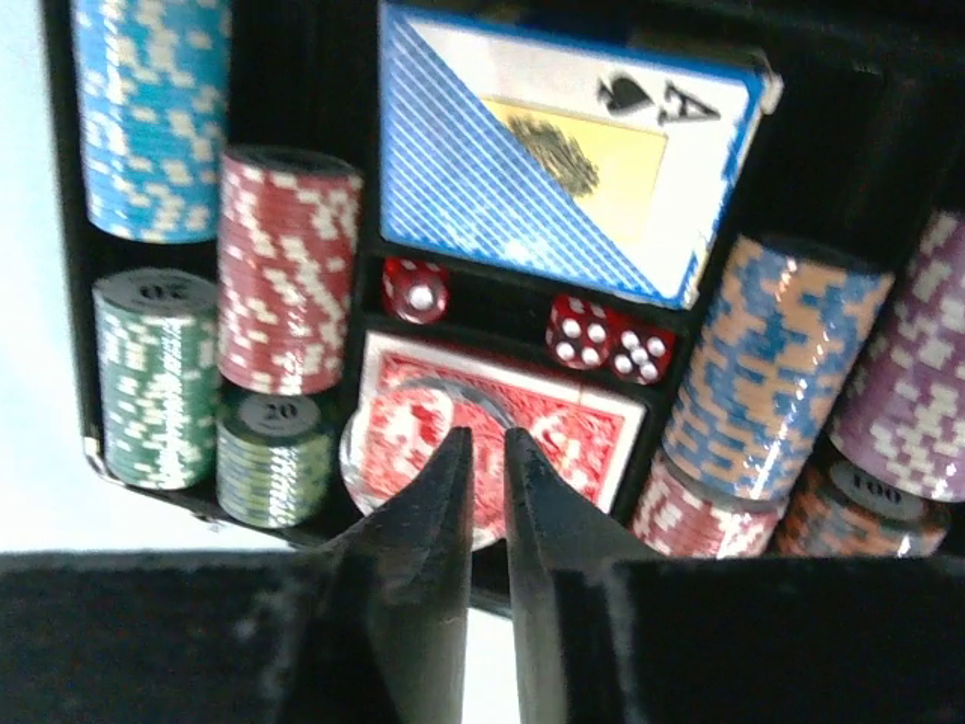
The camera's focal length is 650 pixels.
The axial distance from the jaws to the red die seen at (x=415, y=279) is 0.064 meters.
The TCP must translate sideways to align with the red die seen at (x=415, y=279), by 0.022 meters to the left.
